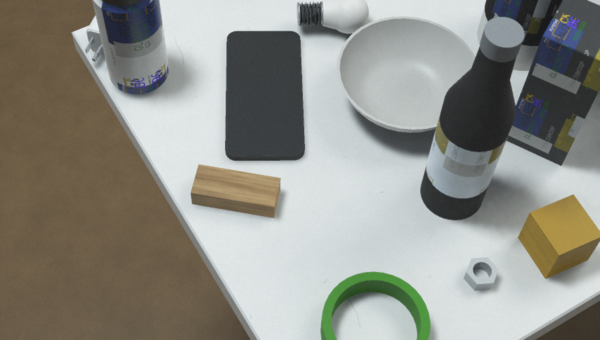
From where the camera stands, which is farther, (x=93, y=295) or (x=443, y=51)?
(x=93, y=295)

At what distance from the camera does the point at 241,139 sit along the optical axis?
0.906 metres

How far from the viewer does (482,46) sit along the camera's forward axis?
0.705 m

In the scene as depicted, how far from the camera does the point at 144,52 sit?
2.903ft

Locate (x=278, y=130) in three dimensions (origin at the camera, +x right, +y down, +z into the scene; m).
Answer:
(-0.021, -0.038, 0.913)

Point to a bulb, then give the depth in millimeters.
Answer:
(335,14), 964 millimeters

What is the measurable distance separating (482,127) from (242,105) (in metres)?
0.270

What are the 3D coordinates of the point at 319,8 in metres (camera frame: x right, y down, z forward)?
(0.020, -0.167, 0.970)

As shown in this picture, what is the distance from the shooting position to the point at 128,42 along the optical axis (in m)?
0.867

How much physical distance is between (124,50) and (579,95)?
16.38 inches

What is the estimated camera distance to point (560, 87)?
0.830 metres

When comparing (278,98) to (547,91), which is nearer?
(547,91)

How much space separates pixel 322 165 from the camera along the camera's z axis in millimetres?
903

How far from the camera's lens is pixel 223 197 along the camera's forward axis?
85.6 centimetres

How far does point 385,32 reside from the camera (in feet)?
3.138

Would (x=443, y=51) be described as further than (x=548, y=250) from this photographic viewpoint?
Yes

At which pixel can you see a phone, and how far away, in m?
(264, 96), 0.935 m

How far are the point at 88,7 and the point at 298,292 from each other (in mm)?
1424

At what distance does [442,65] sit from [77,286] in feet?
3.282
